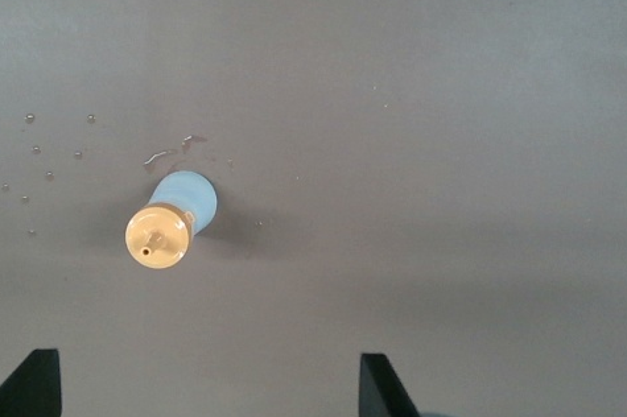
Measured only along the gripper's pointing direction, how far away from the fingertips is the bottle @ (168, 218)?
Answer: Approx. 26 centimeters.
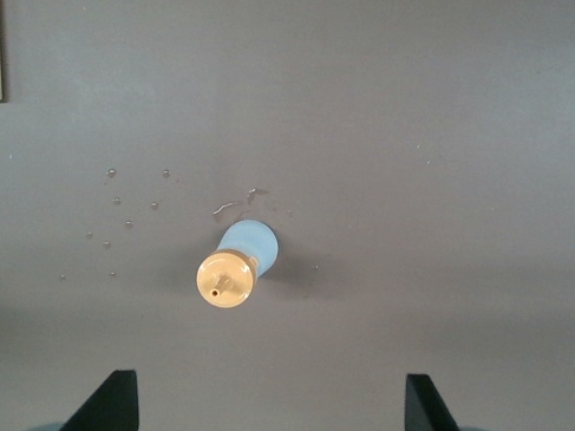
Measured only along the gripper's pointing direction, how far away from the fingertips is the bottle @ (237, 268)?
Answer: Approx. 26 centimeters.
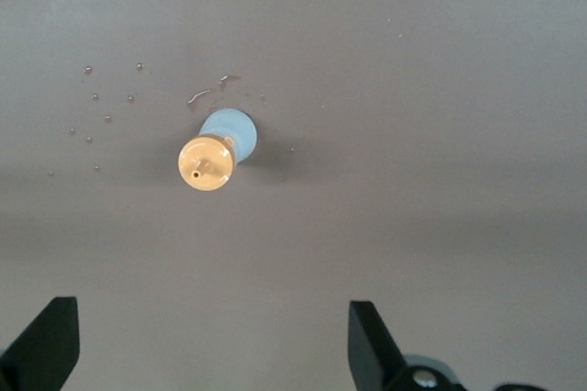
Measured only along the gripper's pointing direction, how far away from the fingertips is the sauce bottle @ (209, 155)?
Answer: Approx. 28 centimeters.
